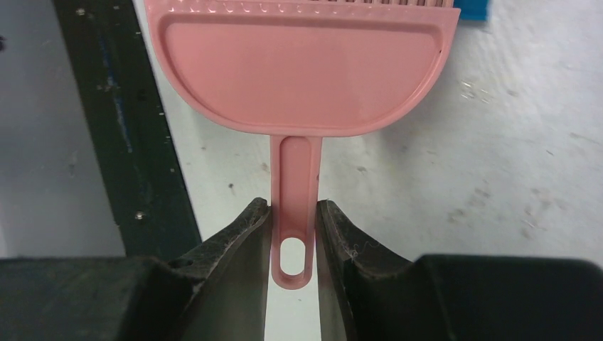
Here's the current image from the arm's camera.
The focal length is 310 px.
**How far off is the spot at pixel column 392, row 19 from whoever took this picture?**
0.112 m

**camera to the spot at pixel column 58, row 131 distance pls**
0.413 m

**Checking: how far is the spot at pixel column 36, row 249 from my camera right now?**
0.497 m

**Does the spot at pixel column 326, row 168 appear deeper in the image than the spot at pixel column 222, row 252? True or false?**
True

